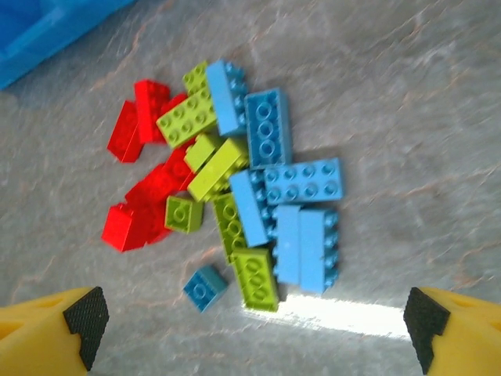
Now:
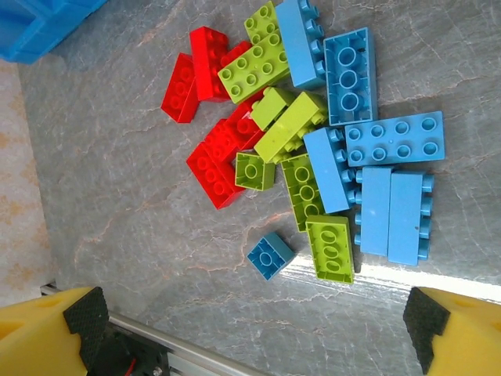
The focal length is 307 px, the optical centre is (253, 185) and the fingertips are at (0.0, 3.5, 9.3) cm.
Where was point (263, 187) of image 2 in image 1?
[189, 229]
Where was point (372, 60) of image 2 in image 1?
[284, 115]
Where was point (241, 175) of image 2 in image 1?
[171, 217]
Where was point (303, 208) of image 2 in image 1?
[231, 242]
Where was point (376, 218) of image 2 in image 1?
[290, 250]
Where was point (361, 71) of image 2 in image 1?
[276, 123]
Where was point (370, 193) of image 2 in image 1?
[284, 228]
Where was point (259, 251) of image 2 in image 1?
[193, 284]
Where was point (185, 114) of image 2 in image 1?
[129, 155]
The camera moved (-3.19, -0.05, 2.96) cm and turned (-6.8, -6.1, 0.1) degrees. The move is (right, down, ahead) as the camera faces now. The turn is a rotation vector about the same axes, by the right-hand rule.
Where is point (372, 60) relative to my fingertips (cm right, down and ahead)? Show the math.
Same point in image 1: (284, 115)
Lens distortion: small
With the camera's turn undone = (284, 115) rotated by (6.8, 6.1, -0.1) degrees = (319, 74)
Shift in x = 319 − 372 = -53 px
Pixels from centre = 319 − 253 = 66 px
Depth = (focal length × move right − pixels from centre × move ahead) / shift = (307 × (-3.19) − 66 × 2.96) / (-53) = (-979.33 − 195.36) / (-53) = -1174.69 / (-53) = 22.2 cm
Right of the camera = (x − centre x) × depth / focal length = (372 − 253) × 22.2 / 307 = 8.6 cm
Down from the camera = (y − centre y) × depth / focal length = (60 − 185) × 22.2 / 307 = -9.0 cm
From the fingertips = (right, down, depth) − fingertips = (8.6, -9.0, 22.2) − (0.0, 3.5, 9.3) = (8.6, -12.5, 12.9) cm
Between the fingers? no
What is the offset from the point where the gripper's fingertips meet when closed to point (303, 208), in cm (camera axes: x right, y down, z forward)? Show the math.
Same point in image 1: (231, 242)
Lens distortion: small
With the camera's turn undone = (231, 242) rotated by (6.8, 6.1, -0.1) degrees = (264, 205)
Shift in x = 264 − 303 = -39 px
Pixels from centre = 264 − 253 = 11 px
Depth = (focal length × move right − pixels from centre × move ahead) / shift = (307 × (-3.19) − 11 × 2.96) / (-39) = (-979.33 − 32.56) / (-39) = -1011.89 / (-39) = 25.9 cm
Right of the camera = (x − centre x) × depth / focal length = (303 − 253) × 25.9 / 307 = 4.2 cm
Down from the camera = (y − centre y) × depth / focal length = (208 − 185) × 25.9 / 307 = 1.9 cm
From the fingertips = (right, down, depth) − fingertips = (4.2, 1.9, 25.9) − (0.0, 3.5, 9.3) = (4.2, -1.6, 16.6) cm
Between the fingers? no
